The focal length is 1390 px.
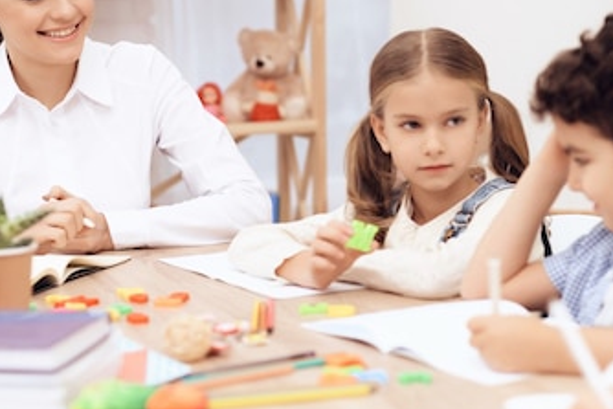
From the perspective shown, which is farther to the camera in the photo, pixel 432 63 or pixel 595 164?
pixel 432 63

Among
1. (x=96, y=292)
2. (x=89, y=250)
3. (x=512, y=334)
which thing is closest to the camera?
(x=512, y=334)

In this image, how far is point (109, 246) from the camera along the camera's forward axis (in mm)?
2103

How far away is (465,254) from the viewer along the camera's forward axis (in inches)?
64.4

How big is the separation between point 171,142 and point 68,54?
260 millimetres

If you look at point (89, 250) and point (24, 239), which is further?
point (89, 250)

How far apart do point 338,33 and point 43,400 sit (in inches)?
120

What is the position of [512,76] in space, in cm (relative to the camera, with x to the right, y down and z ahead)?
(53, -33, 355)

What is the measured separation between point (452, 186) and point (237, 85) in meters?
1.89

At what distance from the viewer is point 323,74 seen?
144 inches

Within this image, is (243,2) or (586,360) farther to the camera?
(243,2)

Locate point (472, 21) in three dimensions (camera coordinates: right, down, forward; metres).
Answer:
(0.42, -0.47, 3.56)

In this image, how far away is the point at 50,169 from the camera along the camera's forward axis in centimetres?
240

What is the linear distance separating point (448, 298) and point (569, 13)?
6.80ft

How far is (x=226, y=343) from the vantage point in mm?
1410

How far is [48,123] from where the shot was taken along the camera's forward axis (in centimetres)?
242

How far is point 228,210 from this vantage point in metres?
2.26

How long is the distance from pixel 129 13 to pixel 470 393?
2770 millimetres

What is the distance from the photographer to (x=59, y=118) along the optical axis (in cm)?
243

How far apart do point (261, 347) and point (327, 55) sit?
2792 mm

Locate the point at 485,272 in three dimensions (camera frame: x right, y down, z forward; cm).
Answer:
(20, 8, 158)

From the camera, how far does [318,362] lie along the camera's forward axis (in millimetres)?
1310

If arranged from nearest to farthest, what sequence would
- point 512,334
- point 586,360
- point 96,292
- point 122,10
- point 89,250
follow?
point 586,360 < point 512,334 < point 96,292 < point 89,250 < point 122,10
